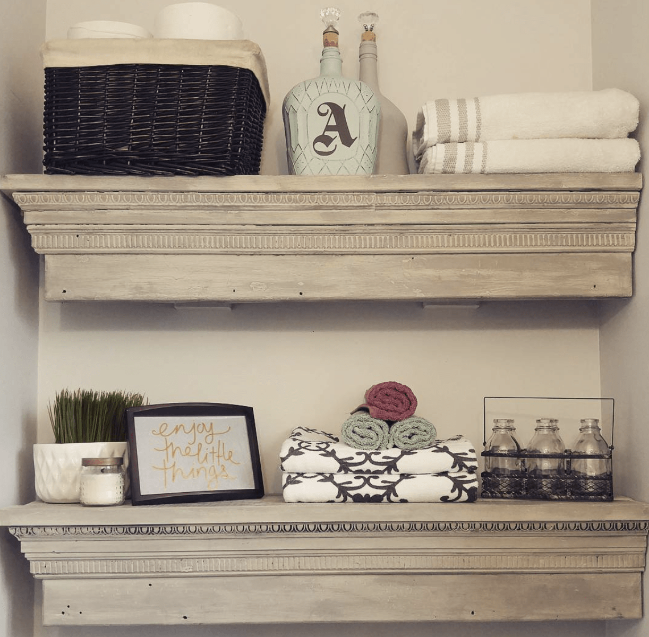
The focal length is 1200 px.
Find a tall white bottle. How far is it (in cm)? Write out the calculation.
Location: (388, 109)
Edge pixels: (362, 13), (397, 174)
Span in pixels = √((397 - 362)² + (174 - 13)²) = 165 px
Real span ≈ 26.1 cm
Distance from the camera = focal length · real span / span in pixels = 1200 · 26.1 / 165 = 189.8 cm
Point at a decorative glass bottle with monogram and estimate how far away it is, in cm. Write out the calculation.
Location: (332, 116)
Edge pixels: (330, 7), (332, 173)
Span in pixels = √((332 - 330)² + (173 - 7)²) = 166 px
Real span ≈ 25.0 cm
Distance from the camera = focal length · real span / span in pixels = 1200 · 25.0 / 166 = 180.7 cm
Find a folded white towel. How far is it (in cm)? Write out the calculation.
Location: (527, 117)
Edge pixels: (416, 125), (638, 110)
Span in pixels = √((638 - 416)² + (125 - 110)²) = 223 px
Real span ≈ 33.0 cm
Distance from the camera = focal length · real span / span in pixels = 1200 · 33.0 / 223 = 177.6 cm
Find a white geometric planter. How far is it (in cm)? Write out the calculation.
Location: (69, 467)
Edge pixels: (34, 481), (127, 444)
Span in pixels = √((127 - 34)² + (481 - 444)²) = 100 px
Real span ≈ 14.9 cm
Distance from the camera = focal length · real span / span in pixels = 1200 · 14.9 / 100 = 178.8 cm
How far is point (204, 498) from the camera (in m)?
1.790
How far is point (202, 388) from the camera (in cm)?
196.0
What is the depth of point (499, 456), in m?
1.816
